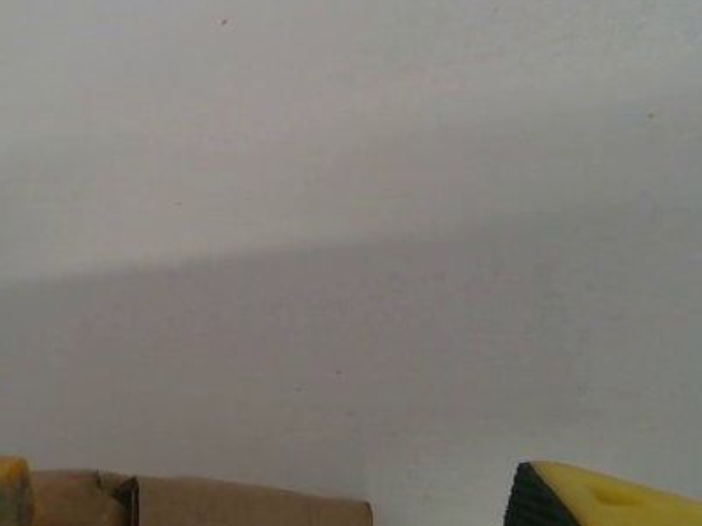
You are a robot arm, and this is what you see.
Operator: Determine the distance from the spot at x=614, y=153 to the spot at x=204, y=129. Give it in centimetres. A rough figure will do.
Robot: approx 13 cm
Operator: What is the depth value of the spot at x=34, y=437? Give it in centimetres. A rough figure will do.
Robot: Somewhere near 23 cm.
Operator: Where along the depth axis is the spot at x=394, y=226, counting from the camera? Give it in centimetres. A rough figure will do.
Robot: 20 cm.
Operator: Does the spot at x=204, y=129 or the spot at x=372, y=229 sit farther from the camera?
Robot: The spot at x=204, y=129 is farther.
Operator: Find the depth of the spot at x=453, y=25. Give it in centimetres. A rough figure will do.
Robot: About 22 cm from the camera.
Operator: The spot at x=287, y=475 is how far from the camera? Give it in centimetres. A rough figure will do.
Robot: The spot at x=287, y=475 sits about 19 cm away.
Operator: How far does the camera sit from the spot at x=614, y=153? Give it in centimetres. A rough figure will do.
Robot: Estimated at 19 cm.
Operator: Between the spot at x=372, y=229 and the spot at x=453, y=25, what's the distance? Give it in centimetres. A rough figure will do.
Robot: Just about 7 cm.
